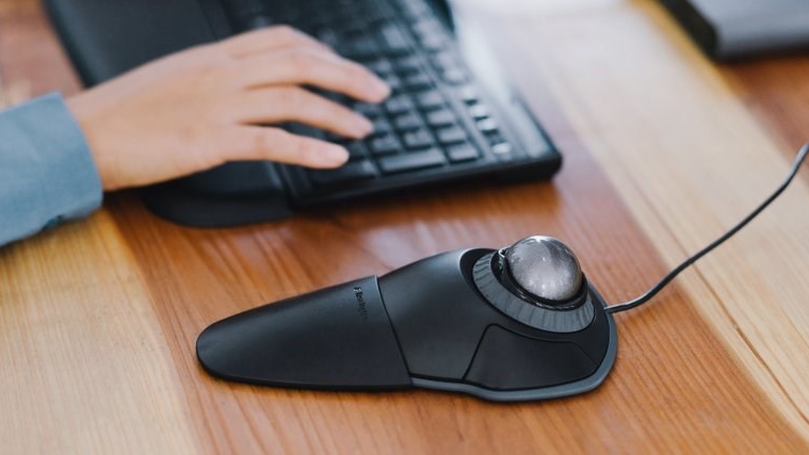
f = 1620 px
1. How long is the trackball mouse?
About 0.186 meters.
